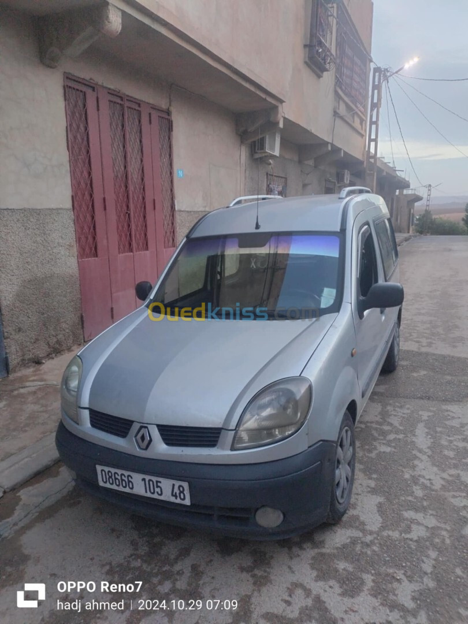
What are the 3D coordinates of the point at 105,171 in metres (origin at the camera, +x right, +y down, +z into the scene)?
(-1.71, -1.87, 5.97)

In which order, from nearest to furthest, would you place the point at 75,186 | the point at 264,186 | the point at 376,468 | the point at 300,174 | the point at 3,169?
the point at 376,468
the point at 3,169
the point at 75,186
the point at 264,186
the point at 300,174

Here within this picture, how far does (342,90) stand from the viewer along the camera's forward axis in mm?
14961

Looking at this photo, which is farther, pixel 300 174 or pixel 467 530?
pixel 300 174

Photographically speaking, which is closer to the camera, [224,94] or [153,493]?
[153,493]

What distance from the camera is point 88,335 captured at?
5.89 m

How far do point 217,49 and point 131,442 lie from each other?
20.1 feet

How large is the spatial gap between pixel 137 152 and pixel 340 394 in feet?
18.0

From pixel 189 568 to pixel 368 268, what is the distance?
2.43 m

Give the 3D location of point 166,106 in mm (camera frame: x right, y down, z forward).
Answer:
(-1089, -3334, 7258)

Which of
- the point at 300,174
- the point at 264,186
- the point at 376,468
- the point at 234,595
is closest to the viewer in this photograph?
the point at 234,595

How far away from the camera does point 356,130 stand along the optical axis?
1728 cm

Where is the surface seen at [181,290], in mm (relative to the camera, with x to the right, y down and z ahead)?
(-412, -164, 3492)

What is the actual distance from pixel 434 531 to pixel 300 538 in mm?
746

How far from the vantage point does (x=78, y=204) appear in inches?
221

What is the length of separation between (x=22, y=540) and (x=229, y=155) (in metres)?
8.25

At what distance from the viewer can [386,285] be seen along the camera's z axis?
9.73 feet

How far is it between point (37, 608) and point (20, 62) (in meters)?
5.00

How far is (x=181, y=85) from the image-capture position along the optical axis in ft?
24.3

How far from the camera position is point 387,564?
2.26 meters

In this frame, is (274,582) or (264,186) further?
(264,186)

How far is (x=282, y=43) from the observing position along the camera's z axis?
30.1 ft

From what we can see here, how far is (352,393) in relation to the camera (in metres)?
2.69
